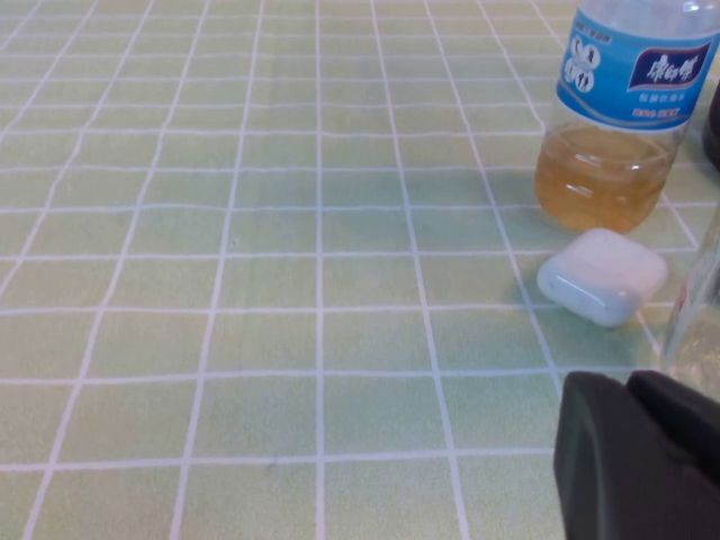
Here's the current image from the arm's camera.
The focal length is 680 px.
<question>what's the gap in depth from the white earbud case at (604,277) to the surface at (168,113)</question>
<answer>Roughly 142 millimetres.</answer>
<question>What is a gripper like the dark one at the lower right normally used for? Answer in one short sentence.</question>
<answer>It is used to grasp and pick up objects.</answer>
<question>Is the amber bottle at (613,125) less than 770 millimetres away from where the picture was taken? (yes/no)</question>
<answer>Yes.</answer>
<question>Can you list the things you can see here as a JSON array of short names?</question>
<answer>["plastic bottle with blue label", "small white rounded object", "clear object at right edge", "dark gripper", "green surface with white grid lines"]</answer>
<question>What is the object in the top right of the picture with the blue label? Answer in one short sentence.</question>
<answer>It is a clear plastic bottle with some amber liquid in it.</answer>
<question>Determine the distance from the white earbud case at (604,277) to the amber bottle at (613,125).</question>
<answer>Roughly 71 millimetres.</answer>
